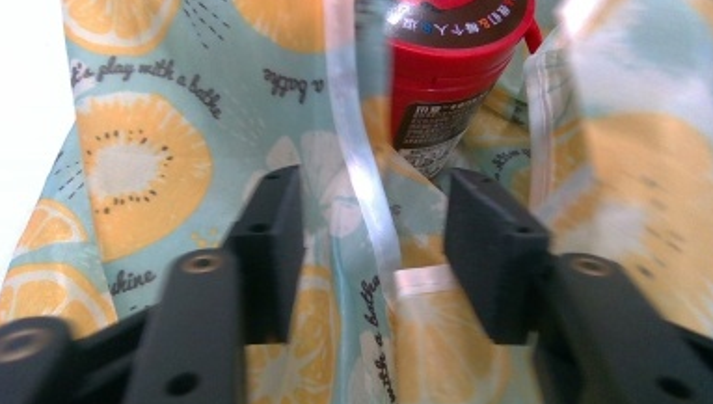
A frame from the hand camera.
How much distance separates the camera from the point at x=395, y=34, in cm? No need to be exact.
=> 10 cm.
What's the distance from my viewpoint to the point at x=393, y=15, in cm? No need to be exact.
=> 10 cm.
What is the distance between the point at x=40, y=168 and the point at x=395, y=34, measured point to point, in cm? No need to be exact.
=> 14 cm.
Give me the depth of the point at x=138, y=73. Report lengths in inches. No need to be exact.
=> 5 in.
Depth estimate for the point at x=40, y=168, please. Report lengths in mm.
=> 148 mm.
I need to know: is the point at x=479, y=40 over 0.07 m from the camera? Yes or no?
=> Yes.
